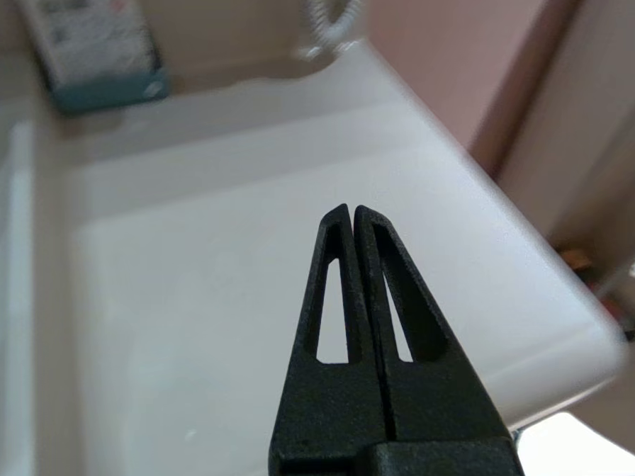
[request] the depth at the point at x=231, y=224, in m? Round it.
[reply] around 0.41 m
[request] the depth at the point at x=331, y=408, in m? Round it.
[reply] around 0.07 m
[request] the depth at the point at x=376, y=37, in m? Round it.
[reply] around 0.62 m
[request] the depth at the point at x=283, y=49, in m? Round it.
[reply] around 0.56 m
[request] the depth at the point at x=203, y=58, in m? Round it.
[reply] around 0.53 m
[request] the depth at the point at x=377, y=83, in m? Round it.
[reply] around 0.54 m
